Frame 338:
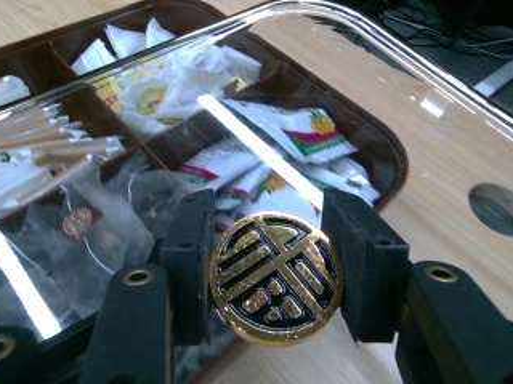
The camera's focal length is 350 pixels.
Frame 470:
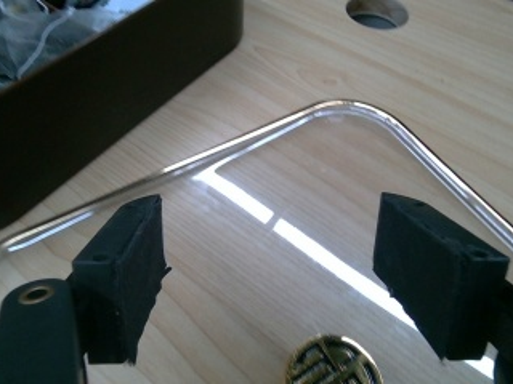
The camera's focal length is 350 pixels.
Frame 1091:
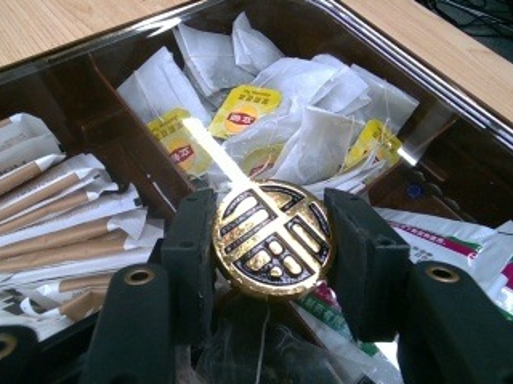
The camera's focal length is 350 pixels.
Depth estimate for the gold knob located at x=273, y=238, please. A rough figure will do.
It's 0.09 meters away.
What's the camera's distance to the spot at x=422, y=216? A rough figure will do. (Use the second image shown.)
It's roughly 0.09 meters from the lens.
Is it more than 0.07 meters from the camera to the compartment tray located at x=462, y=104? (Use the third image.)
Yep
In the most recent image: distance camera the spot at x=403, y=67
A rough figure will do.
That's 0.18 meters.
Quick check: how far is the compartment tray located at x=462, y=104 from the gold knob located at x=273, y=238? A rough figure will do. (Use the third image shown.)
Straight line: 0.13 meters.
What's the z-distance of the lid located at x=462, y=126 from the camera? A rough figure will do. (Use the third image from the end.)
0.34 meters, roughly.
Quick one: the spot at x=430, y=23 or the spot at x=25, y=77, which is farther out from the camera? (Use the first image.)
My answer is the spot at x=430, y=23.
